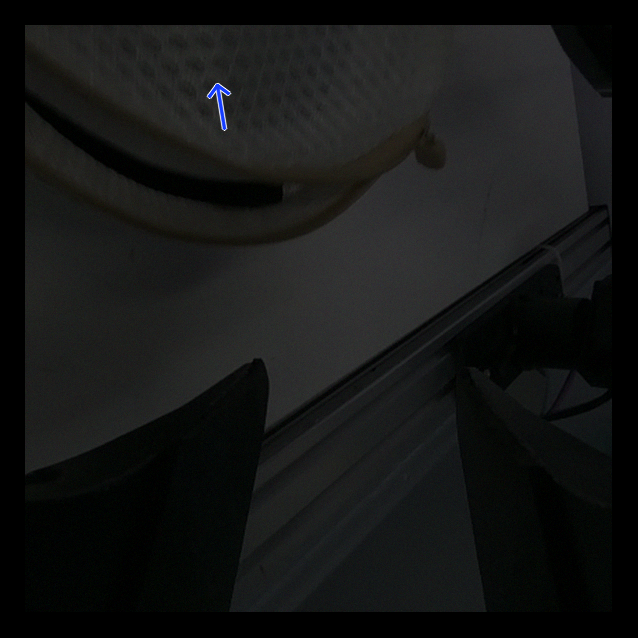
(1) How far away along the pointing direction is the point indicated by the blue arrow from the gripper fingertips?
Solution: 24 mm.
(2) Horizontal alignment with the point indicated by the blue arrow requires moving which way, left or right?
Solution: Left.
